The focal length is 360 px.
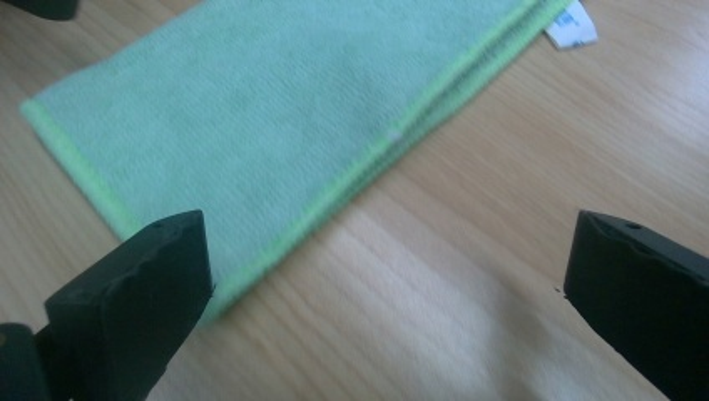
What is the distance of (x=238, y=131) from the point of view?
0.457 ft

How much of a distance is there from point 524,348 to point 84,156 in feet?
0.531

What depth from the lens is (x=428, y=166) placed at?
0.135 metres

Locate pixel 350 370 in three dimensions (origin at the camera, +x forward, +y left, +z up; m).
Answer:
(0.103, 0.001, -0.049)

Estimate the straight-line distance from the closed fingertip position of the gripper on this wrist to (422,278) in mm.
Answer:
23

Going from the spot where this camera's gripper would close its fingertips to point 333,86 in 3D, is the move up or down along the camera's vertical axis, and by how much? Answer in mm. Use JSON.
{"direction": "up", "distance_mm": 52}

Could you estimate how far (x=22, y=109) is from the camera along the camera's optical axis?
150 millimetres

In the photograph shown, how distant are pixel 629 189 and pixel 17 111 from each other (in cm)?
24.5

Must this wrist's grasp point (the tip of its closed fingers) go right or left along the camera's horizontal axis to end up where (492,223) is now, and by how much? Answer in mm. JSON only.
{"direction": "right", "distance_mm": 38}

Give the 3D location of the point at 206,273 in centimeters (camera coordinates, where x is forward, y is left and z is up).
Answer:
(8.2, 3.3, -1.7)

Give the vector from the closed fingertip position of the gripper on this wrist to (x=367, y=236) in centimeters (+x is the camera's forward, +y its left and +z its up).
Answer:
(1.0, 0.4, -0.6)

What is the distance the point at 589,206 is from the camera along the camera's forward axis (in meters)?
0.126

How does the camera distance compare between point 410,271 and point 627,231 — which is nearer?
point 627,231

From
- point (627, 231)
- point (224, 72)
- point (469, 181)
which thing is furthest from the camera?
point (224, 72)

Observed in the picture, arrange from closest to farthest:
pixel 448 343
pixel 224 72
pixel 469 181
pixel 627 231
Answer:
pixel 627 231, pixel 448 343, pixel 469 181, pixel 224 72

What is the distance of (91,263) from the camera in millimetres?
120

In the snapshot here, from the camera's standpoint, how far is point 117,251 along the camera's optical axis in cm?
6.6

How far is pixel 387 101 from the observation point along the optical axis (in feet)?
0.462

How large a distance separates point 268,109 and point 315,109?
19 mm

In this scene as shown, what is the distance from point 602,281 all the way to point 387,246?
62 mm

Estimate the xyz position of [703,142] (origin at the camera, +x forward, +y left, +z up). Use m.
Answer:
(0.137, -0.133, 0.022)

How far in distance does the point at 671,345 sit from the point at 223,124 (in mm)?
142

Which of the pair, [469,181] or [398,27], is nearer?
[469,181]

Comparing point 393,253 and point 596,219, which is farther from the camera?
point 393,253

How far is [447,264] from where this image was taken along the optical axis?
0.117m

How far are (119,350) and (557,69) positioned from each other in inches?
7.09

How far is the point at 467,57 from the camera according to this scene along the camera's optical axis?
15.1 centimetres
